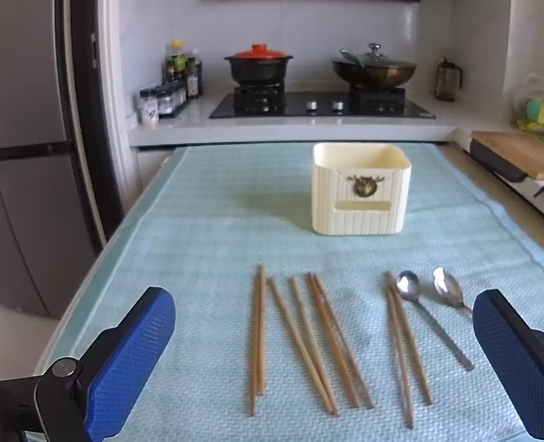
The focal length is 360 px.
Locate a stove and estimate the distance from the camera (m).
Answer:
[325,105], 1.190 m

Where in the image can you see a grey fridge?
(2, 96)

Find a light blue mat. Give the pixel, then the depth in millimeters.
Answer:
[209,235], 615 millimeters

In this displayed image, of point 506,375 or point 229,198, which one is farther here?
point 229,198

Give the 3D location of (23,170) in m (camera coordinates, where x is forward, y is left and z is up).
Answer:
(1.013, 0.873, 0.149)

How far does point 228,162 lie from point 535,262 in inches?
28.85

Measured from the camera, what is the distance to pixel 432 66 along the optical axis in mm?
1386

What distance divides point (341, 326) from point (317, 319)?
3.3 centimetres

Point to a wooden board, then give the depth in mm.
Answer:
(530, 154), 700 mm

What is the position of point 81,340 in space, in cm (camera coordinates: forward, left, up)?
(39.7, 25.0, -15.7)

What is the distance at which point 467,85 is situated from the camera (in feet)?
3.990

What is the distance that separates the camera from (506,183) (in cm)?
74.2

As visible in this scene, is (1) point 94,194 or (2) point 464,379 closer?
(2) point 464,379

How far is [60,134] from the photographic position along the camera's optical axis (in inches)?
37.51

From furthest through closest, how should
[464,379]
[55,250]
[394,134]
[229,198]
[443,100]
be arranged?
[443,100]
[55,250]
[394,134]
[229,198]
[464,379]

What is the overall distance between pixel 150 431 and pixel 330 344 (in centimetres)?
22.6

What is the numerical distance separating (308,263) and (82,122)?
2.652 feet

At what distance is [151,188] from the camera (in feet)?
2.604

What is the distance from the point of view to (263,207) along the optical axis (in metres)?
0.697

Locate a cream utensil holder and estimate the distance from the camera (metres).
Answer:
(361, 189), 0.549 metres

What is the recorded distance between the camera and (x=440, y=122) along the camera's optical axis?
3.320 feet

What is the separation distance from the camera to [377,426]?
0.291 m
